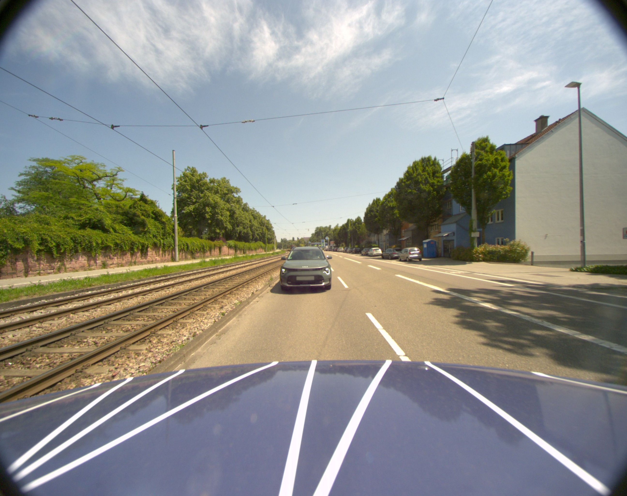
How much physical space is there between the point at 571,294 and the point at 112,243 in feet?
80.1

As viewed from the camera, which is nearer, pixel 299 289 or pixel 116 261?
pixel 299 289

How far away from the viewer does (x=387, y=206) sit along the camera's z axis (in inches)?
1586

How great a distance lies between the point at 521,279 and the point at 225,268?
19.4 m

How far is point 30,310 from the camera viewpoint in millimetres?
6464

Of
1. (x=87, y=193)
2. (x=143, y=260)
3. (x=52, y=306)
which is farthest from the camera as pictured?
(x=87, y=193)

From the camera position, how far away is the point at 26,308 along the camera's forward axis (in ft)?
21.3

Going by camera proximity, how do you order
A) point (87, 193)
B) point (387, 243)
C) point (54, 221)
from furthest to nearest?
point (387, 243) → point (87, 193) → point (54, 221)

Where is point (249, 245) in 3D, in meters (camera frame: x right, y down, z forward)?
(-15.93, -1.15, 54.03)

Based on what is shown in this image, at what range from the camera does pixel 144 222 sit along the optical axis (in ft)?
61.0

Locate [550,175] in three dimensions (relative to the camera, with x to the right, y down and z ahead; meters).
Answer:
(20.78, -6.56, 19.40)

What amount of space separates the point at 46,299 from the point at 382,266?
1737cm

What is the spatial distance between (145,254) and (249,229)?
135 ft

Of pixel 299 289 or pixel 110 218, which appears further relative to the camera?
pixel 110 218

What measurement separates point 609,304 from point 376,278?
707 centimetres

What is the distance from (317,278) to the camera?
280 inches

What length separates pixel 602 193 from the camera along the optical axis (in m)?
19.4

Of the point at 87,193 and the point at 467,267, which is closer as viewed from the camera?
the point at 467,267

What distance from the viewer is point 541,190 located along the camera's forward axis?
19455 mm

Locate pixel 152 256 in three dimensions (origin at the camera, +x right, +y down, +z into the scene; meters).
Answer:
(-14.84, 0.55, 20.13)

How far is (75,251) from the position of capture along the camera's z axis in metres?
13.2

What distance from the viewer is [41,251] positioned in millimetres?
11456

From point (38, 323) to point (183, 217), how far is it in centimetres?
3868
